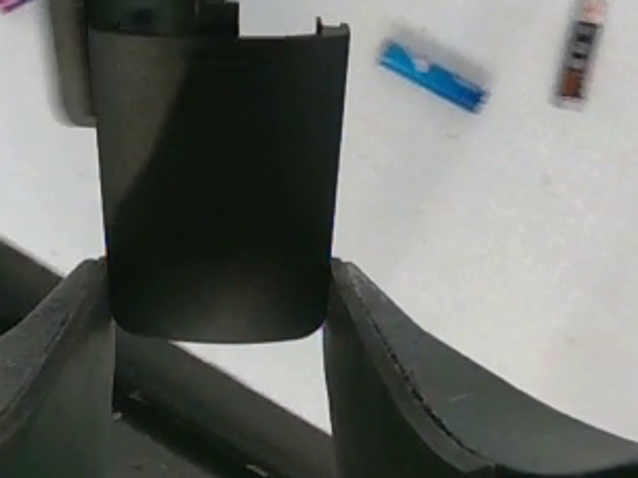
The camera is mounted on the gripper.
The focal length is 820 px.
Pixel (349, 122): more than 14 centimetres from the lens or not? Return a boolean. True
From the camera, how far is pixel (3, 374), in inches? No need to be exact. 4 inches.
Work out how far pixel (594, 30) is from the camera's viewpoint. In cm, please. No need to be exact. 31 centimetres.
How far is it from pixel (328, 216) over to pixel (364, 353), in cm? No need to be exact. 4 centimetres.
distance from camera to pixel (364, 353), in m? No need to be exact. 0.10 metres.
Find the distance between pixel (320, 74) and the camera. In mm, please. 124 millimetres.
